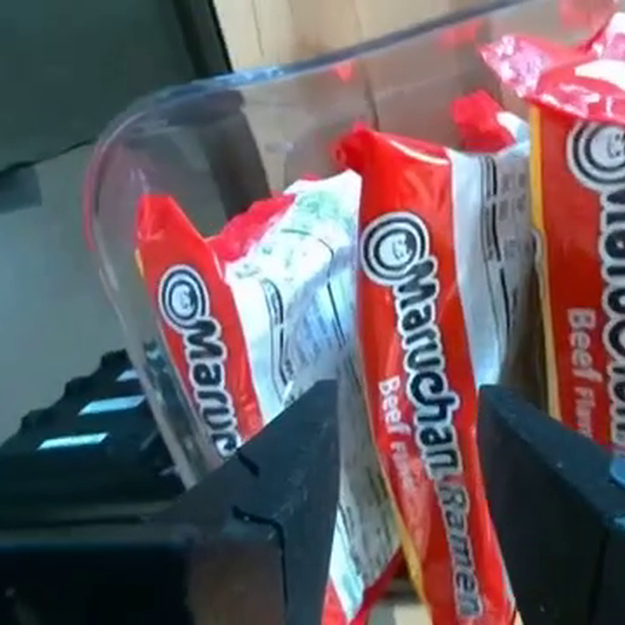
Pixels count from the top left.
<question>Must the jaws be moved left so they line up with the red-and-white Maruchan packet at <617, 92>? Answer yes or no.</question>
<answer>No.</answer>
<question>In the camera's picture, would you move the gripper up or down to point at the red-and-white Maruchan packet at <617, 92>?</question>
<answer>Shift up, then it points at the red-and-white Maruchan packet at <617, 92>.</answer>
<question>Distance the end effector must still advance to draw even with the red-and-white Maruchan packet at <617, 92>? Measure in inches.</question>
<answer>It's 0.4 inches.</answer>
